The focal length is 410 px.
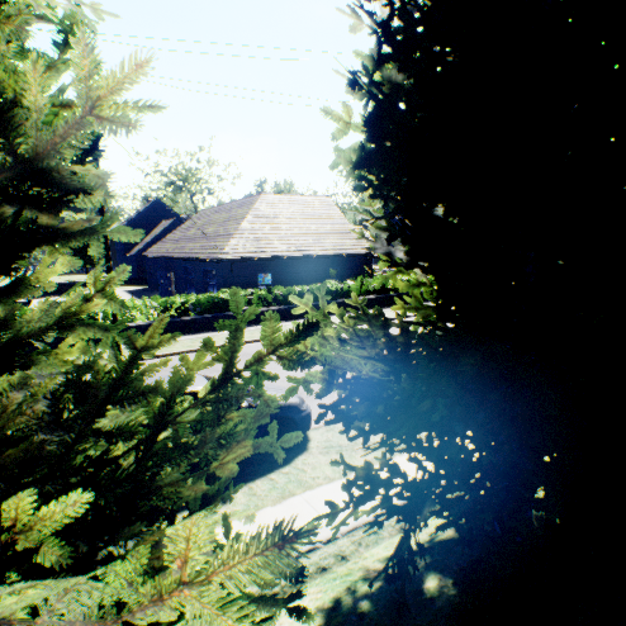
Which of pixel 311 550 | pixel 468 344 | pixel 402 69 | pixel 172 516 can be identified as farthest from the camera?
pixel 311 550

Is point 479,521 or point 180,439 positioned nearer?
point 180,439

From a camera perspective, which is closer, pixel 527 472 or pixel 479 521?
pixel 479 521

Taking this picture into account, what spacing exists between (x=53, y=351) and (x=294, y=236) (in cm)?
2473

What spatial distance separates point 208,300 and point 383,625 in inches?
719

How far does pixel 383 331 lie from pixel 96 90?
387 centimetres

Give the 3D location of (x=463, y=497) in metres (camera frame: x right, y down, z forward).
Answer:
(1.68, 2.05, 4.43)

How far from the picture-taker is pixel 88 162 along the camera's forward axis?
183 cm

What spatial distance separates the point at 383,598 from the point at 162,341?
13.2ft

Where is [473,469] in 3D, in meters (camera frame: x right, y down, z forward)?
(2.00, 1.94, 4.94)

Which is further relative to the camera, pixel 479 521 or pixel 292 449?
pixel 292 449

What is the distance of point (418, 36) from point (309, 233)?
23.9 meters

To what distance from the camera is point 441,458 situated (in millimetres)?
4533

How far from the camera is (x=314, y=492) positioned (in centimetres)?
666

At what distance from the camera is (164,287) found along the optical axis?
3473cm

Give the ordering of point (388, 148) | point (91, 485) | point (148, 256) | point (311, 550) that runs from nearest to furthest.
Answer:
point (91, 485) < point (388, 148) < point (311, 550) < point (148, 256)

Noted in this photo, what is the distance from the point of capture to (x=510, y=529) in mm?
3975

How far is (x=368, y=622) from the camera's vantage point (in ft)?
13.3

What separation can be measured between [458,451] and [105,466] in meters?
2.53

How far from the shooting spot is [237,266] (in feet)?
77.9

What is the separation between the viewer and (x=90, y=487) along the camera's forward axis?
60.9 inches

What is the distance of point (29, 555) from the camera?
142 centimetres

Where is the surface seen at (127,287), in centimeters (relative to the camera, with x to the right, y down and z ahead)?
(-2051, -289, 4590)
